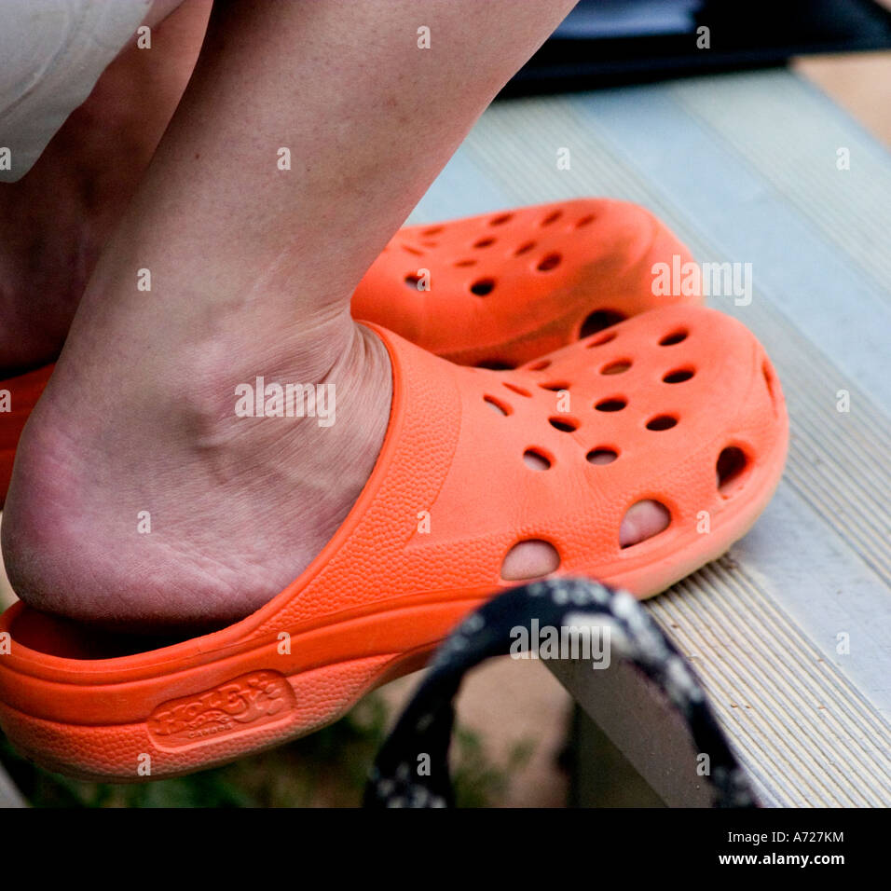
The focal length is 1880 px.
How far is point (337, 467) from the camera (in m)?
0.505
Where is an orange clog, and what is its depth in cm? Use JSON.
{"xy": [449, 321], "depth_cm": 61.6}
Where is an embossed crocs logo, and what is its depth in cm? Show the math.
Location: (223, 709)
Endpoints: (151, 731), (293, 689)
Span in the image = √((293 − 151)² + (731 − 689)²) = 148 px
True span ≈ 4.0 cm
Depth = focal length × true span / span in the image = 1880 × 4.0 / 148 = 50.8 cm
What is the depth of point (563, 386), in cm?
57.2
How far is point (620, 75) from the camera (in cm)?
81.2
